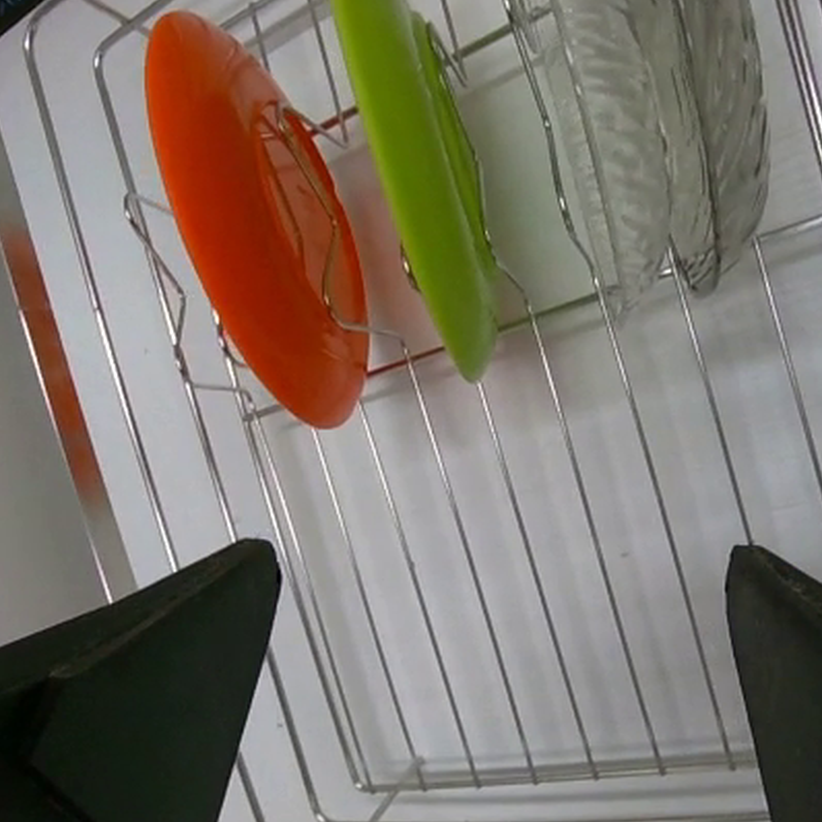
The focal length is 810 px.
Which way the orange plate at pixel (x=259, y=213) moves to reach the green plate at pixel (x=424, y=157), left or right in the image: right.
In the image, the orange plate at pixel (x=259, y=213) is, relative to the dish rack at pixel (x=502, y=668), on the left.
Sliding the dish rack at pixel (x=502, y=668) over to the orange plate at pixel (x=259, y=213) would move it in the image in this vertical direction: up.
For the green plate at pixel (x=424, y=157) versus the dish rack at pixel (x=502, y=668) in the camera frame, the vertical direction is up.
